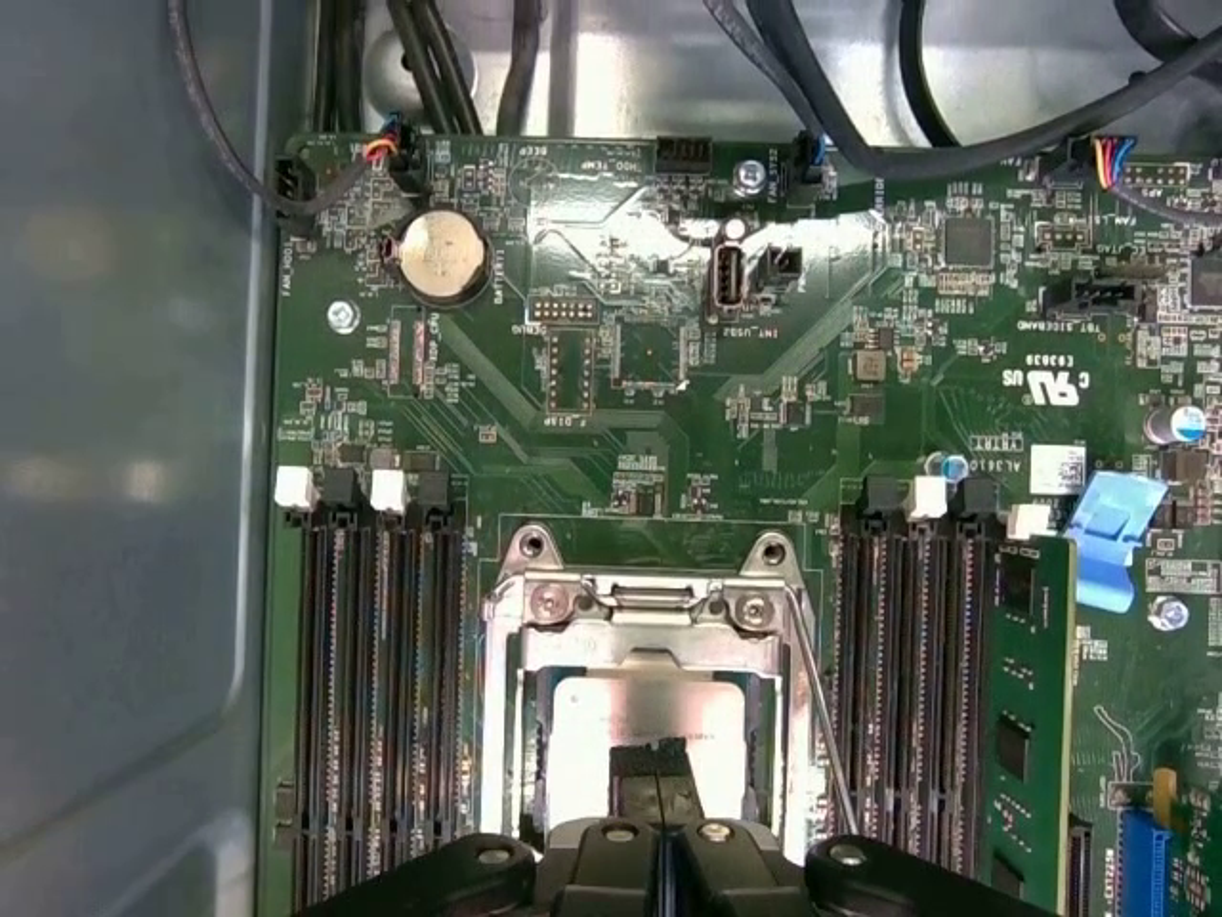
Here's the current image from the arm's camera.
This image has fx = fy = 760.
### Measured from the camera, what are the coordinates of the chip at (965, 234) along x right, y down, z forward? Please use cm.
(8.4, -5.4, 17.6)

